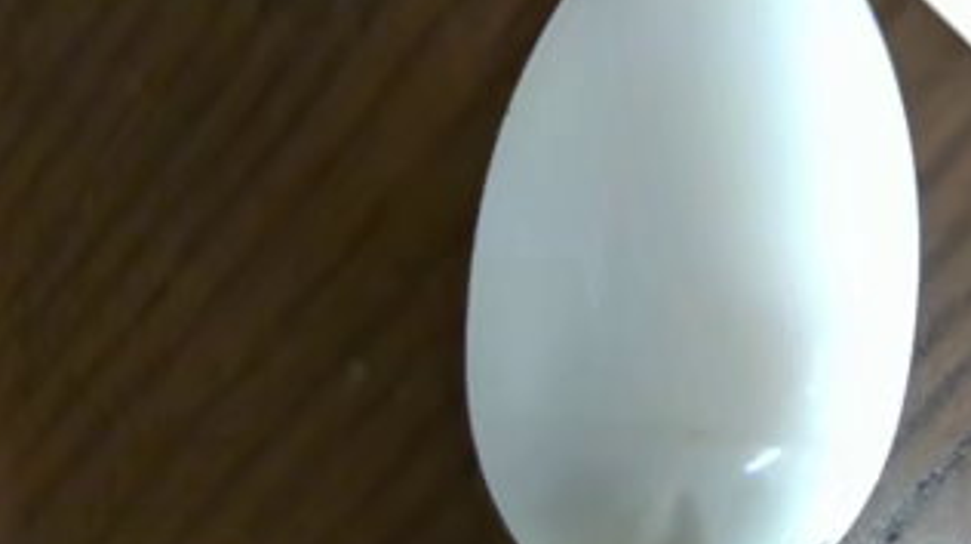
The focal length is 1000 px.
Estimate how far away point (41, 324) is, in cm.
8.9
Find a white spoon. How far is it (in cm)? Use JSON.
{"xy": [695, 235], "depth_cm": 8.0}
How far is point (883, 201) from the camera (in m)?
0.081
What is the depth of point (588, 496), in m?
0.087
